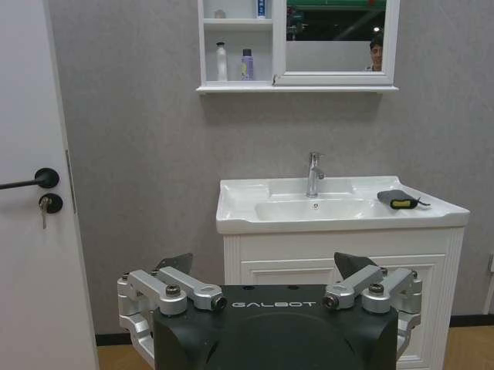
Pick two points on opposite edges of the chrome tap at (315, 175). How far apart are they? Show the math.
True size ≈ 19.2 cm
Endpoints: (314, 197), (318, 152)
Apparent size = √((318 − 314)² + (197 − 152)²) = 45 px
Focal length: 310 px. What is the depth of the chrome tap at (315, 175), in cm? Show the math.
Depth = focal length × true size ÷ apparent size = 310 × 19.2 ÷ 45 = 132.3 cm
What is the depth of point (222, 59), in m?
1.17
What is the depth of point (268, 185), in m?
1.33
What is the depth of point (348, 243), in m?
0.94
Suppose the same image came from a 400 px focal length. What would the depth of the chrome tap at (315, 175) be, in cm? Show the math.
Depth = focal length × true size ÷ apparent size = 400 × 19.2 ÷ 45 = 170.7 cm
